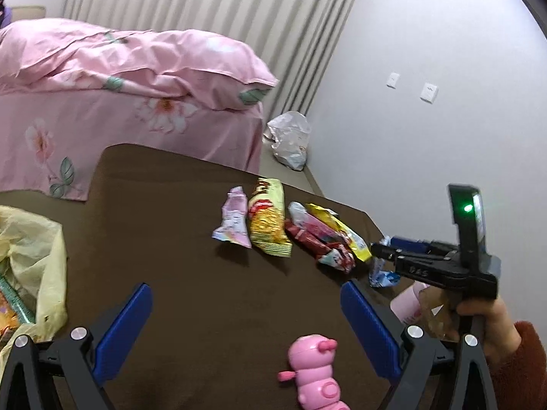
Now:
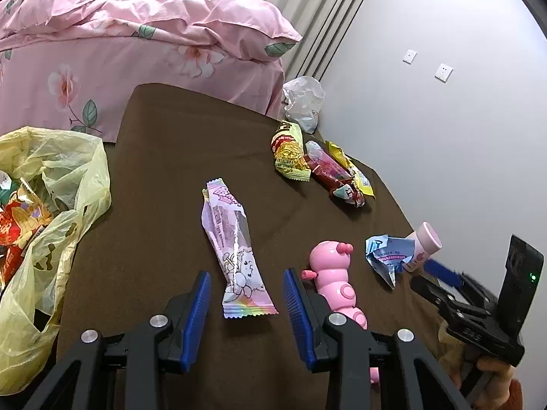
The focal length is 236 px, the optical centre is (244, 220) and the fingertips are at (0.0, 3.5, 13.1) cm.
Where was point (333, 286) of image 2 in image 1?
[313, 386]
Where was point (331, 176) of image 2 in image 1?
[318, 241]
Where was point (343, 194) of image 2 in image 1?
[330, 261]
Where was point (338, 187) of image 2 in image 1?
[325, 253]
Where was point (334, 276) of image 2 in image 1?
[316, 375]
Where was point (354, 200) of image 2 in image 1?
[343, 266]
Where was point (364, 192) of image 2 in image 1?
[358, 256]
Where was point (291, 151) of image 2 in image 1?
[268, 222]
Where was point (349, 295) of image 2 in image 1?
[330, 394]
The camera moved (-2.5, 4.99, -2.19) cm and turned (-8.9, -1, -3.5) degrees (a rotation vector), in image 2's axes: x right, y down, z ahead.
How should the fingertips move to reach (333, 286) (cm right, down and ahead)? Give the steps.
Match in image 1: (313, 386)
Lens distortion: too large to triangulate
Estimated depth: about 17.4 cm
Right of the camera: about 7.1 cm
Down from the camera: about 5.3 cm
Offset = (right, down, depth) - fingertips = (7.1, 5.3, 17.4) - (0.0, 3.5, 13.1) = (7.1, 1.8, 4.3) cm
Would closing now pinch that exact spot? no
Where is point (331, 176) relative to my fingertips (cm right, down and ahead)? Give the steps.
Match in image 1: (318, 241)
Lens distortion: too large to triangulate
Estimated depth: about 31.4 cm
Right of the camera: about 12.3 cm
Down from the camera: about -6.2 cm
Offset = (right, down, depth) - fingertips = (12.3, -6.2, 31.4) - (0.0, 3.5, 13.1) = (12.3, -9.7, 18.3) cm
Would closing now pinch that exact spot? no
